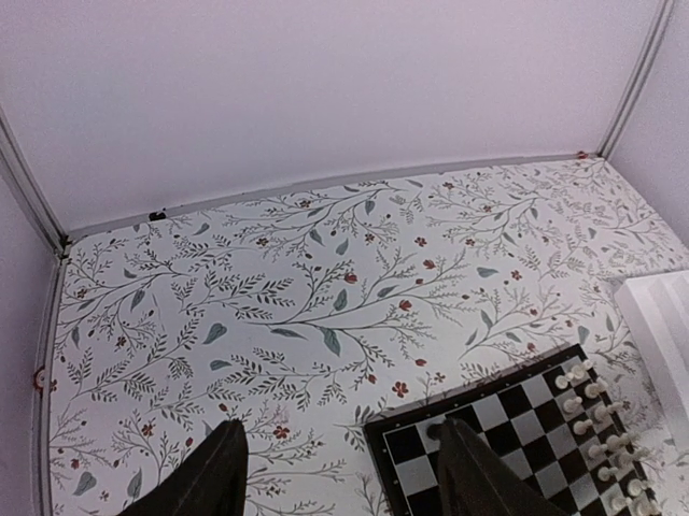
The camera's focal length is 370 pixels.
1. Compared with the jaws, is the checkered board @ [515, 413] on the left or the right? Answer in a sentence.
Horizontally, the checkered board is offset from the gripper to the right.
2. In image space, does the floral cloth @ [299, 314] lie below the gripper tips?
No.
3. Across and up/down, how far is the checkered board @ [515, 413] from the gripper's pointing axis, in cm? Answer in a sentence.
To line the gripper up with the checkered board @ [515, 413] in its own frame, it should move 18 centimetres to the right and 20 centimetres down.
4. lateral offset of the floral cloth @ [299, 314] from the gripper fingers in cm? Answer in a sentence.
For the fingers to line up with the floral cloth, the hand should shift 5 centimetres to the left.
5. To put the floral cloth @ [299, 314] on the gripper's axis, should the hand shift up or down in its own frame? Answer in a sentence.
To aim directly at the floral cloth @ [299, 314], the end effector must shift, in its own frame, down.
